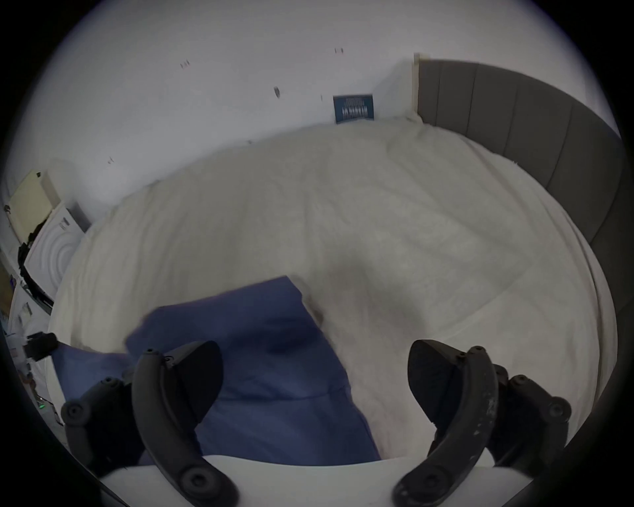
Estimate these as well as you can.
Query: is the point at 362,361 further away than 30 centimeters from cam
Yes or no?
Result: No
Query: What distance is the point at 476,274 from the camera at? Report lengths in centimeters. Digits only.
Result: 15.6
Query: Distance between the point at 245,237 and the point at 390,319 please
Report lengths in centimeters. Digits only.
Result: 20.7
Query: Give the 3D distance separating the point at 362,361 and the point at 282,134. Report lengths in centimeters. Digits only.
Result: 76.2
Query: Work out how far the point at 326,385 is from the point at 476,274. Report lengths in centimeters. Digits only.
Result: 18.8
